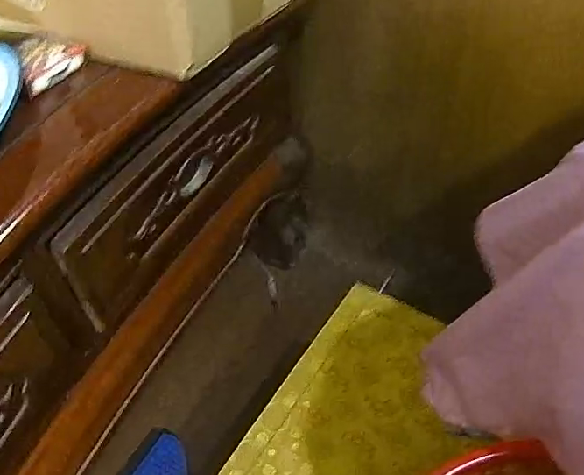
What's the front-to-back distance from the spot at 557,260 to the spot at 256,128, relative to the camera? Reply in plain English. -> The difference in camera distance, the spot at 256,128 minus the spot at 557,260, is 330mm.
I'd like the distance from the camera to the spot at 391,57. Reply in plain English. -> The spot at 391,57 has a depth from the camera of 592mm.
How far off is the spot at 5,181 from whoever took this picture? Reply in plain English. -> Along the camera's viewing axis, the spot at 5,181 is 356mm out.
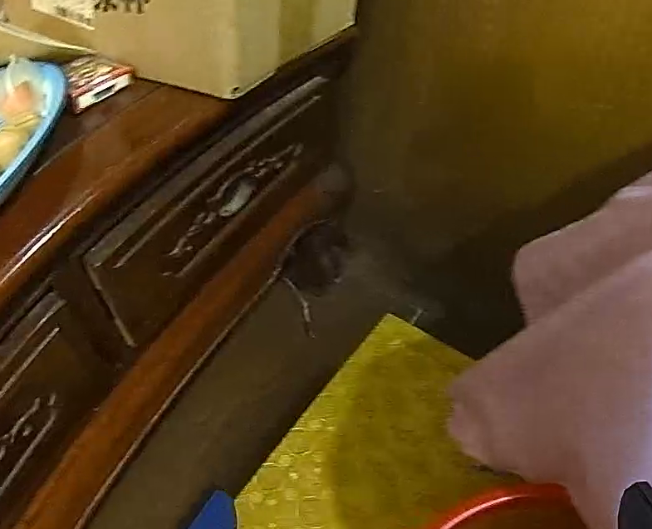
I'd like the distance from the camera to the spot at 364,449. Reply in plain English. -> The spot at 364,449 has a depth from the camera of 473mm.
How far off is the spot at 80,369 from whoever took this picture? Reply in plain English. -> Along the camera's viewing axis, the spot at 80,369 is 383mm out.
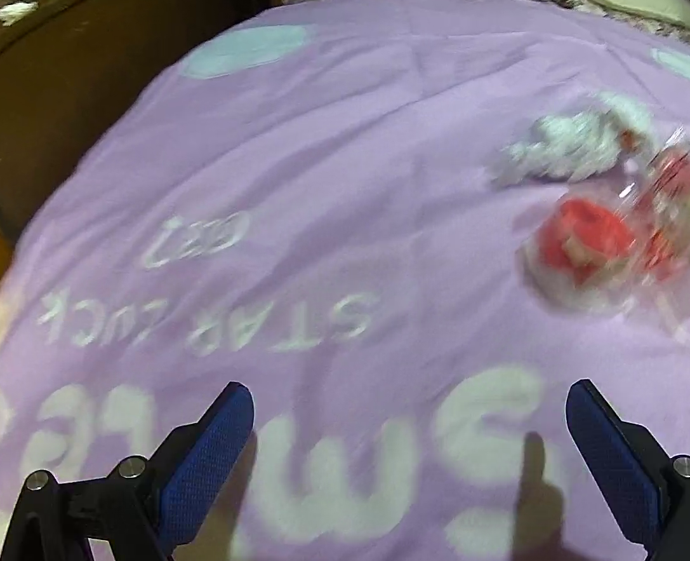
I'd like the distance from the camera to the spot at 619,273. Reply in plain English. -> The spot at 619,273 has a depth from the camera of 129mm.
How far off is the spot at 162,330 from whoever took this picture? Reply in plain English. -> Along the camera's viewing axis, the spot at 162,330 is 167mm out.
